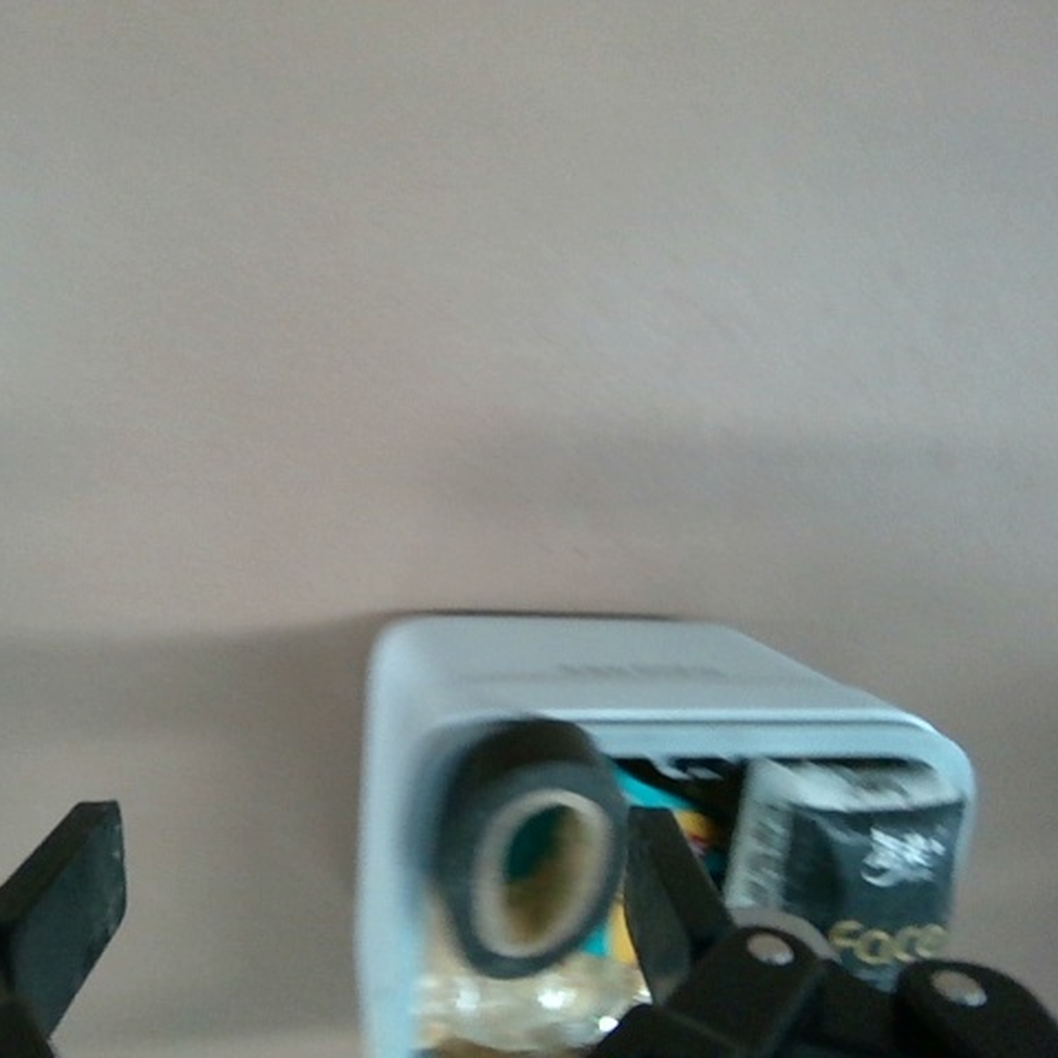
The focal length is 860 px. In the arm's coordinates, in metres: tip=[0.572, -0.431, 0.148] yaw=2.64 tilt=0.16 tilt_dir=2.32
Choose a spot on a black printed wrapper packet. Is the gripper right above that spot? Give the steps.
Black printed wrapper packet: pixel (840, 847)
Spot straight below the gripper: (337, 657)
Error right in the picture ≈ 0.108 m
Error up in the picture ≈ -0.017 m
Picture right, in the arm's axes = (cos(yaw), sin(yaw)) = (cos(2.64), sin(2.64)) = (-0.877, 0.481)
Picture up, in the arm's axes = (-sin(yaw), cos(yaw)) = (-0.481, -0.877)
Move = error right * picture right + error up * picture up = 0.108 * (-0.877, 0.481) + (-0.017) * (-0.481, -0.877) = (-0.087, 0.067) m
New position = tip + move = (0.572, -0.431) + (-0.087, 0.067) = (0.485, -0.364) m
Distance to move = sqrt((-0.087)^2 + 0.067^2) = 0.110 m
Lined up (within 0.02 m)? 0.110 >= 0.02, so no
